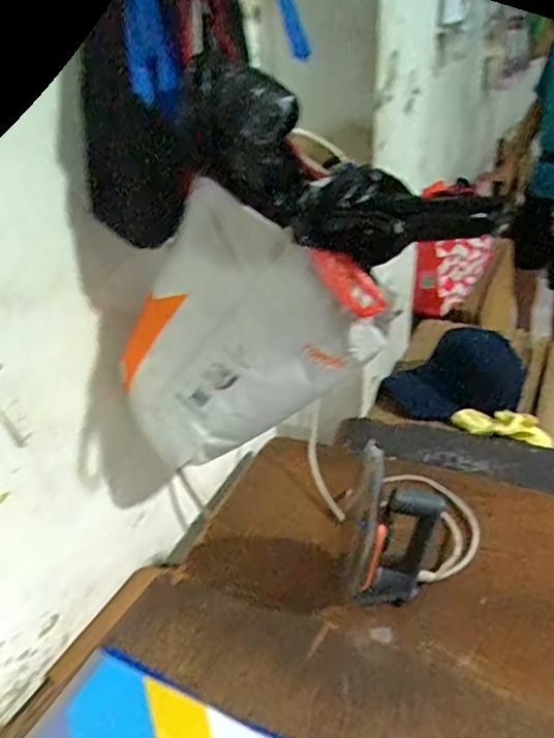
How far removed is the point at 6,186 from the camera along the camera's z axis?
49.2cm

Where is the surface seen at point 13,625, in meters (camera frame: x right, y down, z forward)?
(-0.281, 0.275, 0.618)

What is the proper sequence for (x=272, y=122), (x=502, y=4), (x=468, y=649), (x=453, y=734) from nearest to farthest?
1. (x=272, y=122)
2. (x=453, y=734)
3. (x=468, y=649)
4. (x=502, y=4)

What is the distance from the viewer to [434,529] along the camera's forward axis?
0.790 meters

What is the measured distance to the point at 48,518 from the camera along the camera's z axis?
2.070ft

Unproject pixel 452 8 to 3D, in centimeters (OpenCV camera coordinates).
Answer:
(44.3, -91.0, 146.1)

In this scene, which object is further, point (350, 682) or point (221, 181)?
point (350, 682)

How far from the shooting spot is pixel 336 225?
1.713 feet

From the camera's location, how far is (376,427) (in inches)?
40.21

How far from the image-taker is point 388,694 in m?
0.630

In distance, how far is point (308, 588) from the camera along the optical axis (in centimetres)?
73.5

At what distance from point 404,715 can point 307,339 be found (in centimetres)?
40.8

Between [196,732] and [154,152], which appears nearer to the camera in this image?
[154,152]

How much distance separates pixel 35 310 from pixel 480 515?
0.633 meters

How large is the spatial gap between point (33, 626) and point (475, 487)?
0.621 metres

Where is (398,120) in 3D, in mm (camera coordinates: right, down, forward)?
(184, -377, 878)

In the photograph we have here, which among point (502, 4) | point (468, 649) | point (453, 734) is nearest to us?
point (453, 734)

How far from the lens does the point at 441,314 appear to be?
140.5cm

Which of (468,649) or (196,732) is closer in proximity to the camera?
(196,732)

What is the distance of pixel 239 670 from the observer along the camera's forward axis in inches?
25.59

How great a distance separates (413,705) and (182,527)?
41.5 cm

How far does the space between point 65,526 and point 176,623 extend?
0.183m
